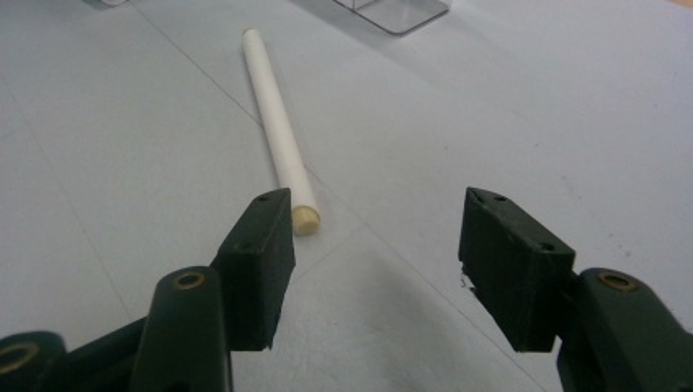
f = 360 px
Compute the norm of the vector from the spot at pixel <563, 185> to the spot at pixel <149, 40>. (in centimeters) -> about 25.9 cm
Please tell me the depth of the spot at pixel <563, 185> as seen from the camera. (in centimeters) -> about 16.6 cm
how far away is the spot at pixel <306, 82> from the camera in this shot
(in centimeters) -> about 20.7 cm
how far away is the spot at pixel <79, 312> from the camera in this shot
(in centimeters) -> about 13.1 cm
From the camera, how far is the spot at pixel <545, 103> in centimeters? -> about 19.8 cm
camera to the spot at pixel <337, 338> distance pls
(in centimeters) -> about 12.6 cm
Depth of the spot at pixel <149, 40> from the viewer in centimeters? -> about 23.2 cm
